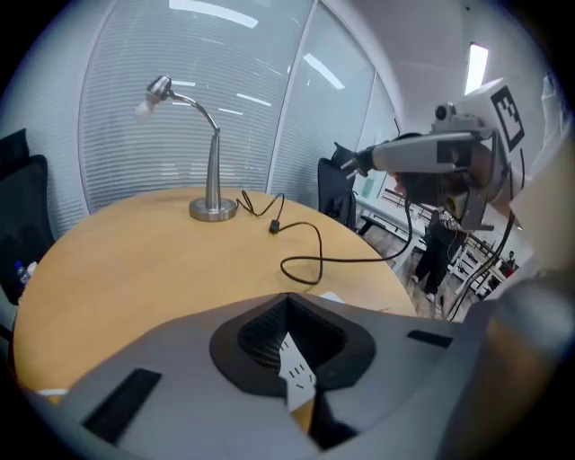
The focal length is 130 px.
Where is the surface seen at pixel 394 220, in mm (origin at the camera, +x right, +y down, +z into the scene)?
(972, -66, 1037)

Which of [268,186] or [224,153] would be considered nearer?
[224,153]

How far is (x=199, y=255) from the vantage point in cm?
23.9

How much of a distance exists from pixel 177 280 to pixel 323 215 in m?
0.592

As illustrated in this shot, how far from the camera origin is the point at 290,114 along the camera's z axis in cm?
73.2

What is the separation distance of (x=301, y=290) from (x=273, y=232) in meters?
0.189

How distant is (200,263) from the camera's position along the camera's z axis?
223mm

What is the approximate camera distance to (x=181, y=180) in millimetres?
569

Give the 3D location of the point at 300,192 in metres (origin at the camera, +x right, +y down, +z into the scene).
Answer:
(0.115, -0.307, 1.154)

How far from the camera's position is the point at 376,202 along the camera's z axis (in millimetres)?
1549

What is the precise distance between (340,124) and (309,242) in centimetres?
126.9

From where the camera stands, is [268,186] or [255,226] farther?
[268,186]

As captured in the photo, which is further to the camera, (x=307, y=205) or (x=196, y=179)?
(x=307, y=205)

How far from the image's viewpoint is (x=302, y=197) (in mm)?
1194

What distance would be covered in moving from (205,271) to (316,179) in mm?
1194

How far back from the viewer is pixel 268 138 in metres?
0.748

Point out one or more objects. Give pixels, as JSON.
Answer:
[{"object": "strip", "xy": [294, 364]}]

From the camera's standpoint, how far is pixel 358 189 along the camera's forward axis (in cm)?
188.8
